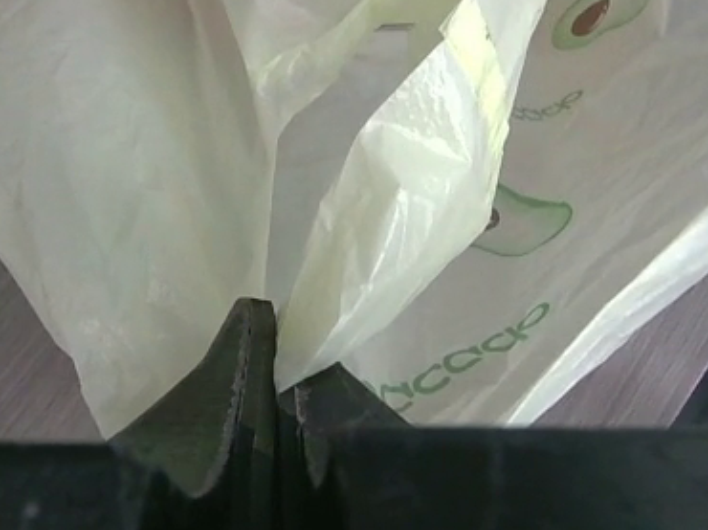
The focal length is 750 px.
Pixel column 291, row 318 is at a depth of 11.8 centimetres.
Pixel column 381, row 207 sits 11.1 centimetres from the camera.
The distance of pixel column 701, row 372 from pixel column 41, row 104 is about 37.4 centimetres.
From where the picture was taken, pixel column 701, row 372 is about 43.2 centimetres away.
